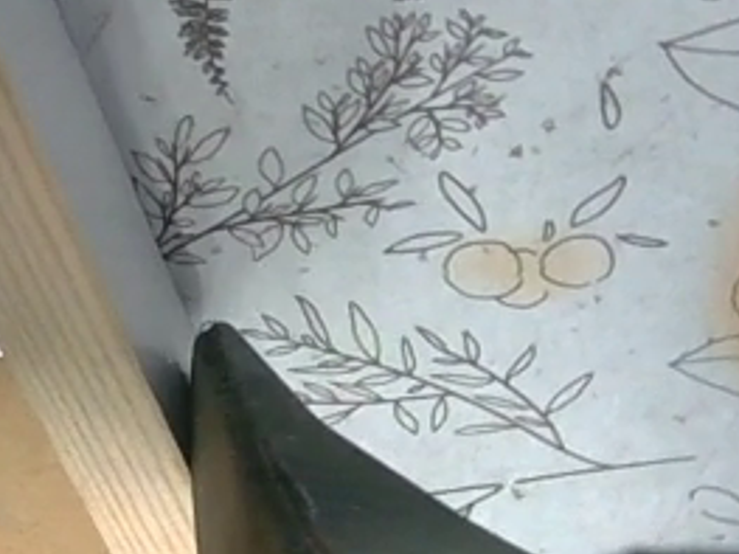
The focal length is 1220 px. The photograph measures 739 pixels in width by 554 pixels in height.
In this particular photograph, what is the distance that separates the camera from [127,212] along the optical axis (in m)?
0.139

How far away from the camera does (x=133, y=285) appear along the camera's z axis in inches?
5.40

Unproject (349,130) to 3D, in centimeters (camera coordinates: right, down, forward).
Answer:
(-0.3, -1.6, 13.8)

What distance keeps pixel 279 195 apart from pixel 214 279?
15 millimetres

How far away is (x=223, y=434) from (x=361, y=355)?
0.124ft

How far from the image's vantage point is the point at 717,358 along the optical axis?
16.3cm

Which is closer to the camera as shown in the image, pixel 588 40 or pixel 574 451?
pixel 588 40

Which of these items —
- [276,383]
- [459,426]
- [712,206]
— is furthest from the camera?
[459,426]

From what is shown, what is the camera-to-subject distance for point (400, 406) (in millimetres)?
168

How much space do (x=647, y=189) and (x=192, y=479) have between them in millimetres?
62

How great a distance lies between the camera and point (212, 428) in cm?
13.2

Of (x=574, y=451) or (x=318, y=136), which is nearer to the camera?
(x=318, y=136)

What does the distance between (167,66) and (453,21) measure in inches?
1.20

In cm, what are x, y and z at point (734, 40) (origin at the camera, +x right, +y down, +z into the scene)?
(3.6, -2.4, 13.3)

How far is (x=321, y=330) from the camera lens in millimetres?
158

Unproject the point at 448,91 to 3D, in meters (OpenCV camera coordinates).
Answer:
(0.008, -0.020, 0.135)

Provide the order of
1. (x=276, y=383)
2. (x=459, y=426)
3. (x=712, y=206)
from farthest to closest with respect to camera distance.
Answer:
(x=459, y=426), (x=712, y=206), (x=276, y=383)

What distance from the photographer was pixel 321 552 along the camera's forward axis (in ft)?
0.268

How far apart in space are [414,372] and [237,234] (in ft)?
0.104

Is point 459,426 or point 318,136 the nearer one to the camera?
point 318,136

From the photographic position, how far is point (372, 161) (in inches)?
5.54

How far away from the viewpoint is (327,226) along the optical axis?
14.7cm

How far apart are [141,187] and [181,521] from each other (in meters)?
0.043
